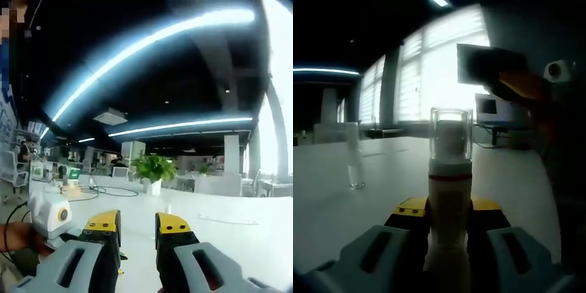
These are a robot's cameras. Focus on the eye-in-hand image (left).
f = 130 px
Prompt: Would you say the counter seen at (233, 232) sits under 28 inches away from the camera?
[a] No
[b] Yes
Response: b

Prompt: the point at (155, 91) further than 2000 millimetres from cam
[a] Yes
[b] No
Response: a

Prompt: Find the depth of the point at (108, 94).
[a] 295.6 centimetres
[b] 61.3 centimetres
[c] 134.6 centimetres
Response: a

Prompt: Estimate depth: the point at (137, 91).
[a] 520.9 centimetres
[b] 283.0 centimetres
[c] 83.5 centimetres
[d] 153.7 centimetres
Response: b

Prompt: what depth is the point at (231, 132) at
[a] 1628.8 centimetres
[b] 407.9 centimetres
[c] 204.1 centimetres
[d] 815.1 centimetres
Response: b

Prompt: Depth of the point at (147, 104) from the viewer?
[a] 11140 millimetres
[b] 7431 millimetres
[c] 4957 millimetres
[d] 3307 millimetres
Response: d

